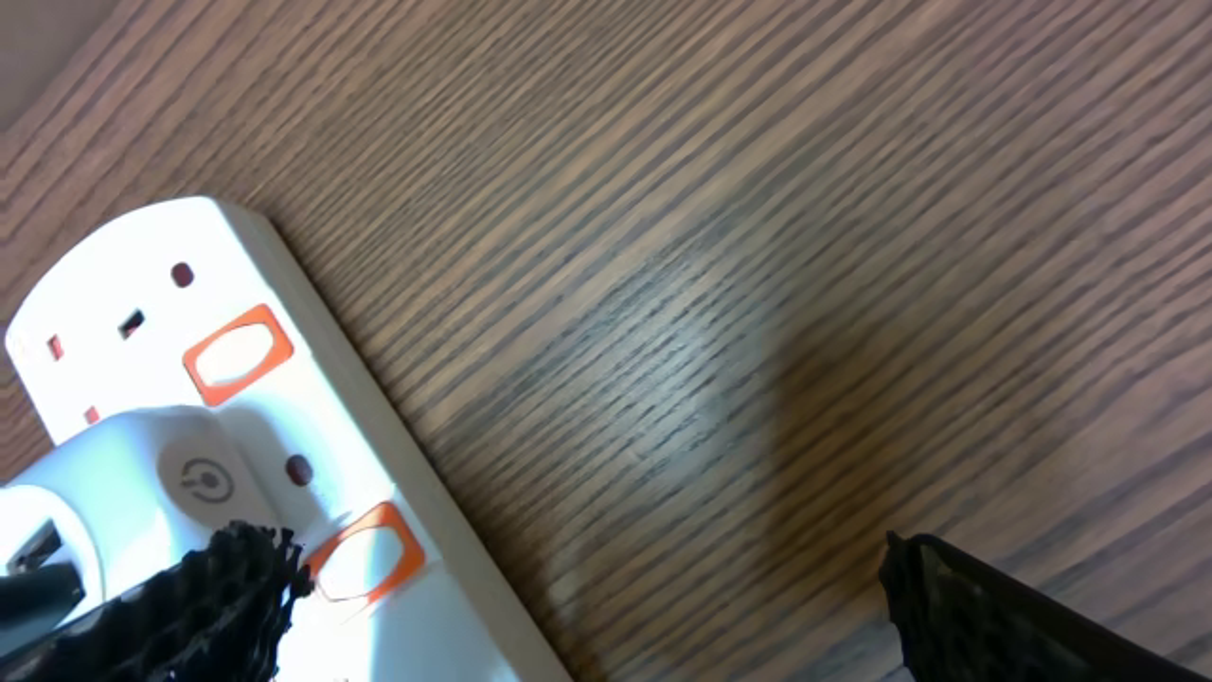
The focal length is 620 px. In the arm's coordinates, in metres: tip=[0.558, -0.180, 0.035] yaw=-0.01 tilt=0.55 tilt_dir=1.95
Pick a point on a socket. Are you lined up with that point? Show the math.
Socket: at (338, 451)
Where the gripper would land: (643, 512)
Error right in the picture ≈ -0.061 m
Error up in the picture ≈ 0.013 m
Picture right, in the arm's axes = (cos(yaw), sin(yaw)) = (cos(-0.01), sin(-0.01)) = (1.000, -0.010)
Picture up, in the arm's axes = (-sin(yaw), cos(yaw)) = (0.010, 1.000)
Move = error right · picture right + error up · picture up = -0.061 · (1.000, -0.010) + 0.013 · (0.010, 1.000) = (-0.061, 0.014) m
Target = tip + move = (0.558, -0.180) + (-0.061, 0.014) = (0.497, -0.166) m
Length of the move = √((-0.061)² + 0.014²) = 0.063 m
Lined up (within 0.02 m)? 0.063 ≥ 0.02, so no
